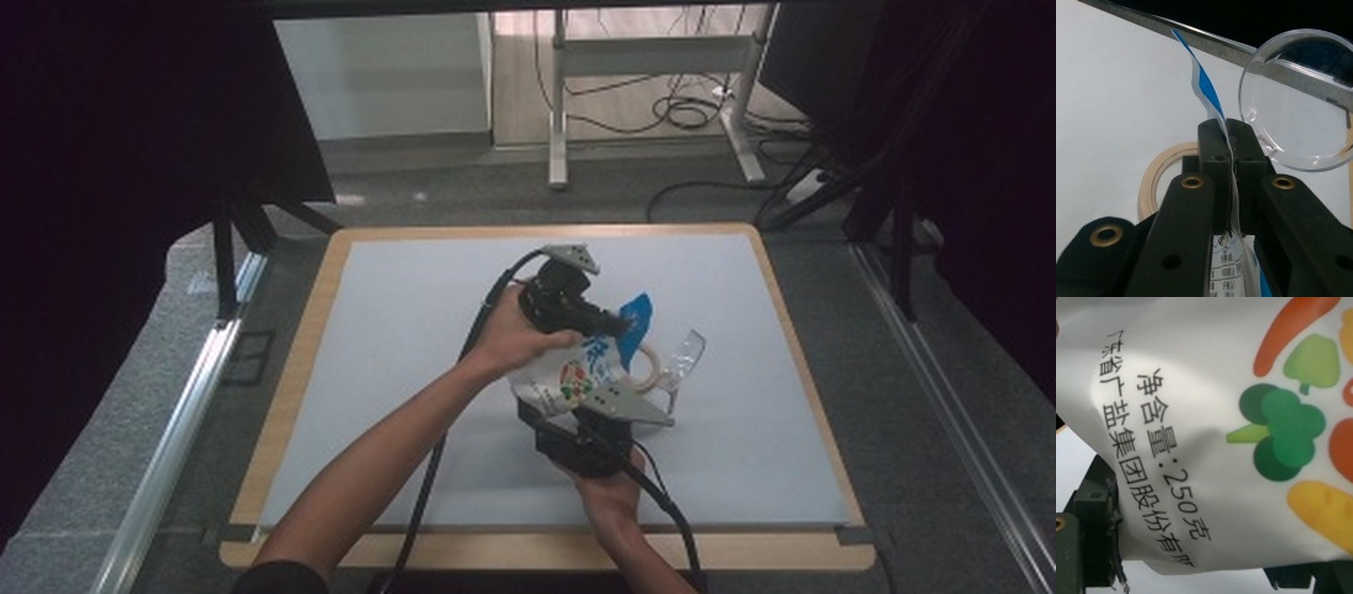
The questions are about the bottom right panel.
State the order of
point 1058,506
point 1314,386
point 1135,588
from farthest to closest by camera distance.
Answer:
point 1058,506 → point 1135,588 → point 1314,386

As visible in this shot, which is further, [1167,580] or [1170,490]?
[1167,580]

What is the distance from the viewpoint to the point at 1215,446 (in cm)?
6.3

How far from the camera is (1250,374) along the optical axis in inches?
2.42

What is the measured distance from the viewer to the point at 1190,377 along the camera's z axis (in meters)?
0.062

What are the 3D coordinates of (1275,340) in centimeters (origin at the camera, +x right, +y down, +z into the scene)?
(1.3, -2.0, 6.2)

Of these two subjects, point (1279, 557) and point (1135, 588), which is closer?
point (1279, 557)

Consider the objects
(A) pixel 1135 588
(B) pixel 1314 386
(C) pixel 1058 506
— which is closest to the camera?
(B) pixel 1314 386

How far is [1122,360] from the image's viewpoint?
6.7 cm

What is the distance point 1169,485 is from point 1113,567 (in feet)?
0.098

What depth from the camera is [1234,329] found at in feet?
0.208

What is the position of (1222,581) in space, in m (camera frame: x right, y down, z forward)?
(0.010, 0.082, 0.192)

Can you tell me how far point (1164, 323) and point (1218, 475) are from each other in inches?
1.34

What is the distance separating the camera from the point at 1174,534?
7.0 cm

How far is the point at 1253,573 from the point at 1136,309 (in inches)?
6.67

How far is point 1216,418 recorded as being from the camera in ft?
0.202

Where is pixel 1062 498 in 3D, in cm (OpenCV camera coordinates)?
(-13.6, 5.1, 28.7)

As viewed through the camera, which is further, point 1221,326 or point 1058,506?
point 1058,506

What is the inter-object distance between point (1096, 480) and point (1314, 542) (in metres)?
0.053

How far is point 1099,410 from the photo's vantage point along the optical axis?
67 millimetres

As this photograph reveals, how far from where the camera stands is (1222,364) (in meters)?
0.062

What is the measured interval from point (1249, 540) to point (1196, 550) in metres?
0.012
